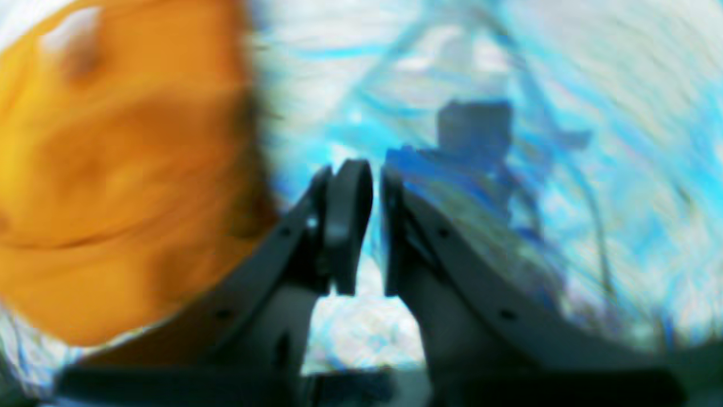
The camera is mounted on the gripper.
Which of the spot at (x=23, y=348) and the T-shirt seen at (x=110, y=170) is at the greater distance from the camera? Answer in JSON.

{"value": "spot at (x=23, y=348)"}

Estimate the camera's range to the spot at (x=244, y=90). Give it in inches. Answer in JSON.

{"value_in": 7.8}

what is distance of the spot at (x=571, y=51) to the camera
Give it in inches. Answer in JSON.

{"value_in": 6.8}

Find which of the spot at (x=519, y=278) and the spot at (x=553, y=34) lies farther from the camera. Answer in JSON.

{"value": "spot at (x=519, y=278)"}

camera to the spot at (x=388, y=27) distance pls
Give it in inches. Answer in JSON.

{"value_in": 7.0}

